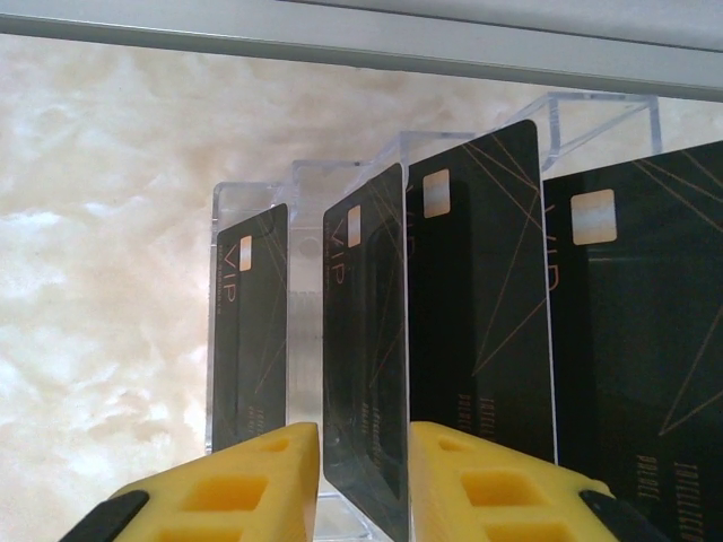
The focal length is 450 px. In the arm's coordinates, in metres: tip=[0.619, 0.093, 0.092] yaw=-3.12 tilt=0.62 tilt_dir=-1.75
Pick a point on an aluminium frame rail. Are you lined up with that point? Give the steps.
Aluminium frame rail: pixel (452, 40)
Where the gripper would land, going straight down: (351, 424)
Error right in the picture ≈ 0.057 m
Error up in the picture ≈ 0.165 m
Picture right, in the arm's axes = (cos(yaw), sin(yaw)) = (cos(-3.12), sin(-3.12)) = (-1.000, -0.022)
Picture up, in the arm's axes = (-sin(yaw), cos(yaw)) = (0.022, -1.000)
Move = error right * picture right + error up * picture up = 0.057 * (-1.000, -0.022) + 0.165 * (0.022, -1.000) = (-0.053, -0.166) m
Goal = tip + move = (0.619, 0.093) + (-0.053, -0.166) = (0.566, -0.073) m
Distance to move = sqrt((-0.053)^2 + (-0.166)^2) = 0.174 m
Lined up (within 0.02 m)? 0.174 >= 0.02, so no
